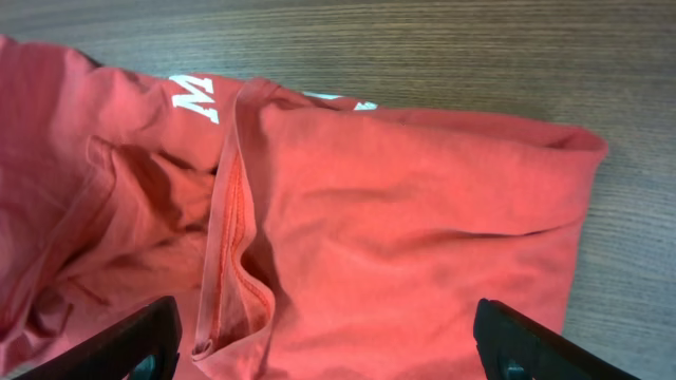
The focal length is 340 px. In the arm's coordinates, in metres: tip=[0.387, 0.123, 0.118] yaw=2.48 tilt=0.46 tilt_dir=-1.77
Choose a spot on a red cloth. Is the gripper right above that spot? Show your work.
Red cloth: pixel (383, 214)
Going straight down, the gripper lands at: (375, 246)
Offset right in the picture ≈ 0.005 m
Offset up in the picture ≈ 0.018 m
Picture right, in the arm's axes = (cos(yaw), sin(yaw)) = (cos(2.48), sin(2.48)) = (-0.789, 0.614)
Picture up, in the arm's axes = (-sin(yaw), cos(yaw)) = (-0.614, -0.789)
Move = offset right * picture right + offset up * picture up = 0.005 * (-0.789, 0.614) + 0.018 * (-0.614, -0.789) = (-0.015, -0.011) m
Goal = tip + move = (0.387, 0.123) + (-0.015, -0.011) = (0.372, 0.112) m
Distance to move = sqrt((-0.015)^2 + (-0.011)^2) = 0.019 m
Lined up (within 0.02 m)? 0.019 < 0.02, so yes
